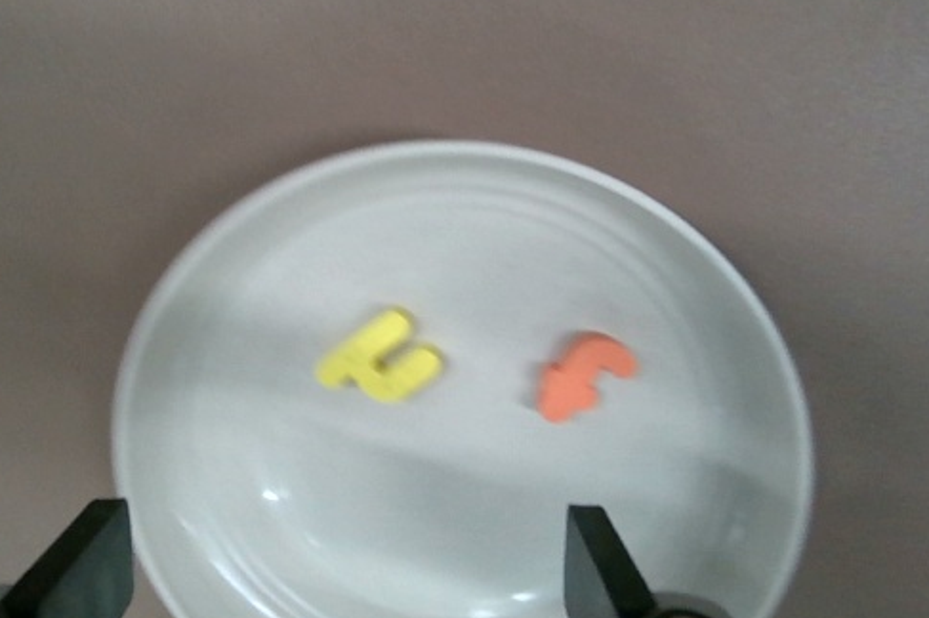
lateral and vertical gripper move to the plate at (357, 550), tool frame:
left by 0.4 cm; down by 4.7 cm
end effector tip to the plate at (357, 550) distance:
8.8 cm
